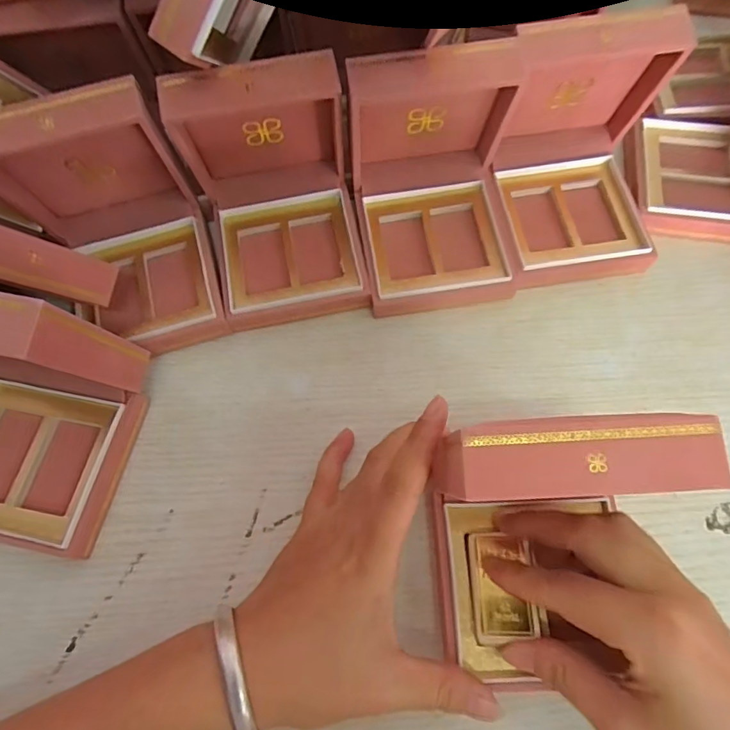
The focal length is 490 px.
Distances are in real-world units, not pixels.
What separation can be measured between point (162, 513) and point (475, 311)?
21.7 cm

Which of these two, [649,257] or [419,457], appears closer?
[419,457]

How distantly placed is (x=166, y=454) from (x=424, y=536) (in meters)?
0.150

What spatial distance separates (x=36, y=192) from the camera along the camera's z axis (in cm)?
28.0

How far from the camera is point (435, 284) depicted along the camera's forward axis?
0.304 m

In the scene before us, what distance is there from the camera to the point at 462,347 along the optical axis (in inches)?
11.83

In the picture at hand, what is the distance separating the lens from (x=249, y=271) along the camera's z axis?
314mm

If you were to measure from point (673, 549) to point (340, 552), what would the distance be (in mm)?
172

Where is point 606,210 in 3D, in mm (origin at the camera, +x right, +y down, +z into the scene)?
(159, -102, 322)

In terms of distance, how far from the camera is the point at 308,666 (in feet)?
0.624

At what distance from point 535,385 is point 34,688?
300mm

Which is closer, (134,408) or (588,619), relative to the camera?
(588,619)

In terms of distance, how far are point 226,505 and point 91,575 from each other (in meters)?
0.074

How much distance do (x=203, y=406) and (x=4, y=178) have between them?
0.519 ft

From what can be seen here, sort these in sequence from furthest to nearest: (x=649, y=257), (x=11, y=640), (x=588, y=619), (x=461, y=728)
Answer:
1. (x=649, y=257)
2. (x=11, y=640)
3. (x=461, y=728)
4. (x=588, y=619)

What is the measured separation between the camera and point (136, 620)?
24.7 centimetres

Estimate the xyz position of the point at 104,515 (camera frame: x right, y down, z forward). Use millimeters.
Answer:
(-140, 81, 262)

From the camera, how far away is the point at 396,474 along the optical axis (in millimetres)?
201

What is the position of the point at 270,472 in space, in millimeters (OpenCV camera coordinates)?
(-53, 60, 273)

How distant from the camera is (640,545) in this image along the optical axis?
194 millimetres

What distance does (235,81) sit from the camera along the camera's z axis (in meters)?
0.242

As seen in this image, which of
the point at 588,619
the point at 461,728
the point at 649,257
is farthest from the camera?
the point at 649,257

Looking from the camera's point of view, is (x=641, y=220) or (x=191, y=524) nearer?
(x=191, y=524)
